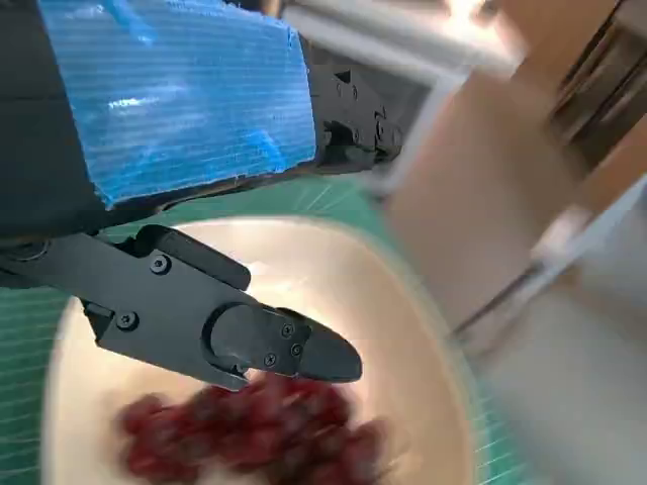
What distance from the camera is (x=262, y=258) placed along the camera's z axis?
0.324 meters

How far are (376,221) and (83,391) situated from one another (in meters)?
0.325

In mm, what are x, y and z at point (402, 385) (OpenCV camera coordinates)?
(59, 102, 287)

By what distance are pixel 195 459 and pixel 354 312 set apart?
0.526ft

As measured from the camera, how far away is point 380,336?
310 millimetres

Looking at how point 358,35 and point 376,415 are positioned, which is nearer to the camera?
point 376,415

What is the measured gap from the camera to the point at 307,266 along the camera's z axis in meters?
0.333

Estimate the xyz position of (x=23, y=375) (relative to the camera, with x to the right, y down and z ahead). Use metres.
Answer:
(-0.184, 0.080, 0.241)

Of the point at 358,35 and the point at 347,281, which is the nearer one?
the point at 347,281

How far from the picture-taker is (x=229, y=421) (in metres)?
0.215

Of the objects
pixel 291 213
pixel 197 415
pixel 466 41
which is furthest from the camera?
pixel 466 41

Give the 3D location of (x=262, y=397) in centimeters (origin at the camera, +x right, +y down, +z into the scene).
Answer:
(-3.3, 8.4, 21.8)

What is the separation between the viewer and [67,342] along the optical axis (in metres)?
0.195

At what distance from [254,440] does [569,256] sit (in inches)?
35.61

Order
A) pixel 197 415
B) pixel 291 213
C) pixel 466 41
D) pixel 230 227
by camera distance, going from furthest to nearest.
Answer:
pixel 466 41 > pixel 291 213 > pixel 230 227 > pixel 197 415

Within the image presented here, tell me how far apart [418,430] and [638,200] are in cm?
83.9

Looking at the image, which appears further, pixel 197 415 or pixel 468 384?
pixel 468 384

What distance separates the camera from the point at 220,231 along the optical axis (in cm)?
30.0

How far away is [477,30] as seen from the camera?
1229mm

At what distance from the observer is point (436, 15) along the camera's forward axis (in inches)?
47.71

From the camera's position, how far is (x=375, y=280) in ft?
1.047

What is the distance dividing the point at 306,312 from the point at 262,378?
0.094 meters

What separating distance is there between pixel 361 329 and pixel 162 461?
0.168 meters
